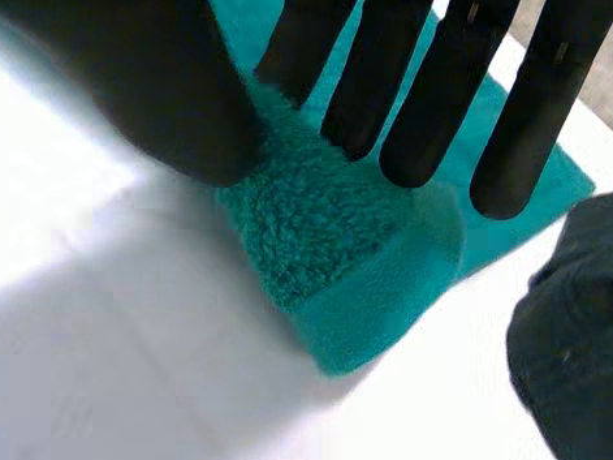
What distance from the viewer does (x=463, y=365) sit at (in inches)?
7.03

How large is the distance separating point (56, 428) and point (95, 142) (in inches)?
3.13

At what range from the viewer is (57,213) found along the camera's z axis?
0.136 m

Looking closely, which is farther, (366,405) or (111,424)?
(366,405)

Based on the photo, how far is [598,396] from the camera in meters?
0.162

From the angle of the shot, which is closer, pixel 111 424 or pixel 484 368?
pixel 111 424

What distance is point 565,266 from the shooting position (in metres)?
0.197

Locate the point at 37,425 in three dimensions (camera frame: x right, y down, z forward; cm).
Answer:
(-5.4, 3.9, 10.9)

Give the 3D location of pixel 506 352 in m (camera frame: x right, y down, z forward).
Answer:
(0.077, 0.047, 0.194)

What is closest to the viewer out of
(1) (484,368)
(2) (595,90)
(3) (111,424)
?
(3) (111,424)

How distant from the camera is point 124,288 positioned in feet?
0.436

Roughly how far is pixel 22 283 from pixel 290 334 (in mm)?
69

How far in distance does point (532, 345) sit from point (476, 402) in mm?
31

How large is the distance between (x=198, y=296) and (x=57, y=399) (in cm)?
4.1

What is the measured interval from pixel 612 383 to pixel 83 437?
15.1cm

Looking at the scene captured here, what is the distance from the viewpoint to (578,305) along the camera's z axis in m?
0.169

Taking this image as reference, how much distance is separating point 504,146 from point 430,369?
8.4cm

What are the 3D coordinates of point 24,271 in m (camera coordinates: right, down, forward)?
(-0.066, 0.010, 0.124)

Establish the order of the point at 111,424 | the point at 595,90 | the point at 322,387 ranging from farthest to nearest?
the point at 595,90, the point at 322,387, the point at 111,424

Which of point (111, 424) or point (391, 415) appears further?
point (391, 415)

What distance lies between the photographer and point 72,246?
5.22 inches

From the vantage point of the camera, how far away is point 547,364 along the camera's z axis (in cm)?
17.4

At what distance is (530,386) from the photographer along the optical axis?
7.01 inches
